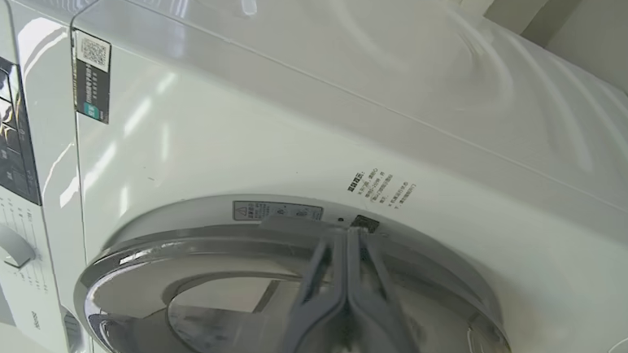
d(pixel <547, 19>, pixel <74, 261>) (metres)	0.987
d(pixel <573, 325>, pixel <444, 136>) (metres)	0.235
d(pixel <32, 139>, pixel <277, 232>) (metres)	0.197
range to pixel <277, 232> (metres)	0.297
